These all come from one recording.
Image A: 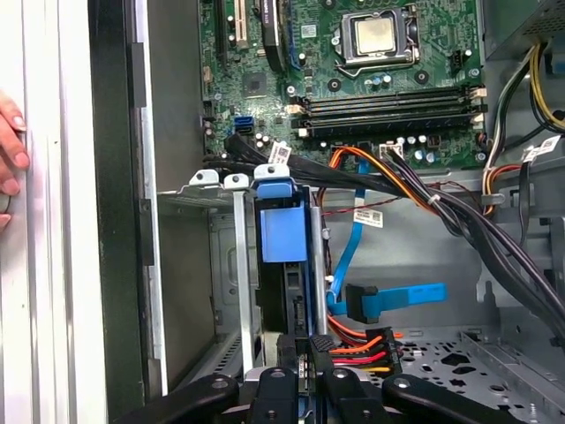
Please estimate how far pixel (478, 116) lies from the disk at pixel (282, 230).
A string stretched from pixel (478, 116) to the disk at pixel (282, 230) would measure 21.0 cm.
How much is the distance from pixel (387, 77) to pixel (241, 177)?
The segment joining pixel (387, 77) and pixel (241, 177) has a length of 20.1 cm.
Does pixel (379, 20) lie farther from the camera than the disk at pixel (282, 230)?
Yes.
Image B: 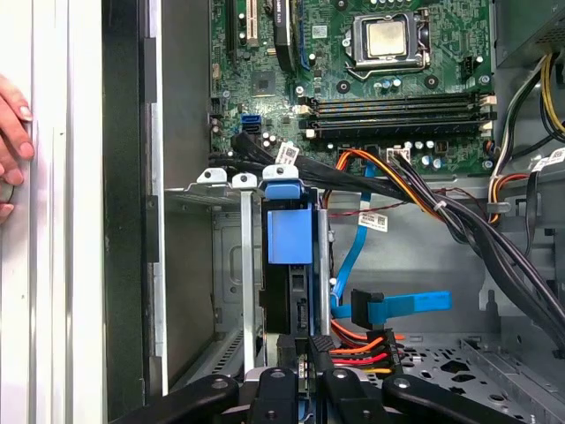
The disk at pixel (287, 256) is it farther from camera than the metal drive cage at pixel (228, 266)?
No.
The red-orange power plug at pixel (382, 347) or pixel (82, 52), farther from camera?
Depth comparison of the red-orange power plug at pixel (382, 347) and pixel (82, 52): the farther is pixel (82, 52).
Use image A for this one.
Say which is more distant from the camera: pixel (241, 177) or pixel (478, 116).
Of pixel (241, 177) and pixel (478, 116), the one farther from the camera is pixel (478, 116).
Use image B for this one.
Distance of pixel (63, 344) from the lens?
The range from the camera to pixel (63, 344) is 35.6 cm.
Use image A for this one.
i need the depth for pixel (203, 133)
The camera is separated from pixel (203, 133) by 31.8 cm.
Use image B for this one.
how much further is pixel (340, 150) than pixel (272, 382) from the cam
Pixel (340, 150) is farther from the camera than pixel (272, 382) by 19.5 cm.
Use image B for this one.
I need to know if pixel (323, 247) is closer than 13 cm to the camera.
No.
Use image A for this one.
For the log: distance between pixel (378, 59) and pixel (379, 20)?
distance from pixel (378, 59) to pixel (379, 20) is roughly 3.5 cm
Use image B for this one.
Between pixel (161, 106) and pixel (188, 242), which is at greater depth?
Checking pixel (161, 106) against pixel (188, 242), the farther from the camera turns out to be pixel (188, 242).
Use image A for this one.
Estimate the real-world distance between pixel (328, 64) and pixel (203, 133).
The distance of pixel (328, 64) from pixel (203, 133) is about 13.0 cm.
